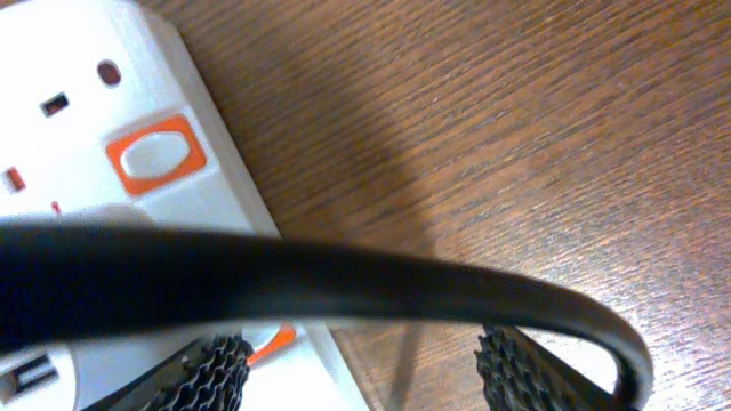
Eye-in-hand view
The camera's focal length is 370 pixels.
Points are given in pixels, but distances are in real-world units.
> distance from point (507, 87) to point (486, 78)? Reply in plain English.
As the crow flies, point (507, 87) to point (486, 78) is 0.7 cm.
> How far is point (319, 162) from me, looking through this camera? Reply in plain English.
From the viewpoint of this photo, point (319, 162) is 11.8 cm away.
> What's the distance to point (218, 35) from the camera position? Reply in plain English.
The camera sees point (218, 35) at a depth of 11.6 cm.
